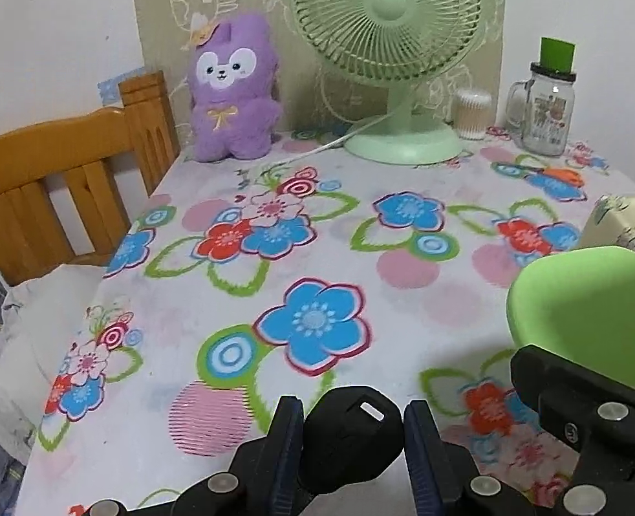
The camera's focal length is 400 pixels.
[INFO] spatial distance the black key fob at (354,440) to pixel (563,55) (centimetres): 59.0
[INFO] camera-to-pixel (248,141) distance (centimetres): 54.4
[INFO] depth reading for the black key fob at (354,440) (centimetres): 10.5
[INFO] pixel (563,55) or pixel (492,132) farther away: pixel (492,132)
[INFO] depth of pixel (502,81) (centimetres): 59.9
